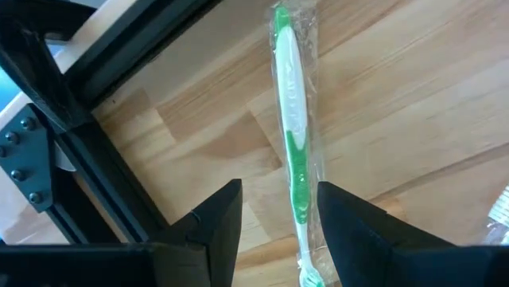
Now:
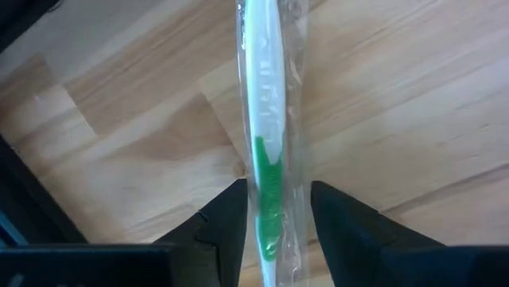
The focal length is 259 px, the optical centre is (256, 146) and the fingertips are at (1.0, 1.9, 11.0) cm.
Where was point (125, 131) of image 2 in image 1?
[196, 138]
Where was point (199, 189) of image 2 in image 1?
[247, 178]
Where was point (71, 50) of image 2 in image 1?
[162, 85]
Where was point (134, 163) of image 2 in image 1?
[201, 160]
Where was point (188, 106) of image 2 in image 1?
[240, 120]
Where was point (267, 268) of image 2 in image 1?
[300, 229]
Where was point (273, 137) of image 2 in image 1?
[299, 130]
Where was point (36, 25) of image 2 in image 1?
[141, 71]
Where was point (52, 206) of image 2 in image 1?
[143, 191]
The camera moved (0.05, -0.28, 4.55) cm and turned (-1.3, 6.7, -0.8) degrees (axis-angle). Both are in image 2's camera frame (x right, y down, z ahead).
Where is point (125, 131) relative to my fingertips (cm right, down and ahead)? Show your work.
Match in image 1: (196, 138)
Lens distortion: small
With the camera's turn undone = (196, 138) rotated by (1.3, -6.7, 0.8) degrees = (163, 131)
Parallax in x = 163 − 125 = 38 px
Pixels from centre = 163 − 256 = -93 px
Depth = (focal length × move right − pixels from centre × move ahead) ÷ parallax = (259 × 0.05 − (-93) × 4.55) ÷ 38 = (12.95 − (-423.15)) ÷ 38 = 436.1 ÷ 38 = 11.5 cm
Right of the camera = (x − centre x) × depth ÷ focal length = (125 − 256) × 11.5 ÷ 259 = -5.8 cm
Down from the camera = (y − centre y) × depth ÷ focal length = (131 − 146) × 11.5 ÷ 259 = -0.7 cm
From the fingertips = (right, down, depth) − fingertips = (-5.8, -0.7, 11.5) − (1.0, 1.9, 11.0) = (-6.8, -2.6, 0.5) cm
If I closed now, would that point be between the fingertips? no
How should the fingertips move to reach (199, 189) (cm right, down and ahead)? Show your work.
Match in image 1: (247, 178)
Lens distortion: small
With the camera's turn undone = (247, 178) rotated by (1.3, -6.7, 0.8) degrees = (216, 172)
Parallax in x = 216 − 199 = 17 px
Pixels from centre = 216 − 256 = -40 px
Depth = (focal length × move right − pixels from centre × move ahead) ÷ parallax = (259 × 0.05 − (-40) × 4.55) ÷ 17 = (12.95 − (-182)) ÷ 17 = 194.95 ÷ 17 = 11.5 cm
Right of the camera = (x − centre x) × depth ÷ focal length = (199 − 256) × 11.5 ÷ 259 = -2.5 cm
Down from the camera = (y − centre y) × depth ÷ focal length = (189 − 146) × 11.5 ÷ 259 = 1.9 cm
From the fingertips = (right, down, depth) − fingertips = (-2.5, 1.9, 11.5) − (1.0, 1.9, 11.0) = (-3.5, 0.0, 0.5) cm
If I closed now, would that point be between the fingertips? maybe
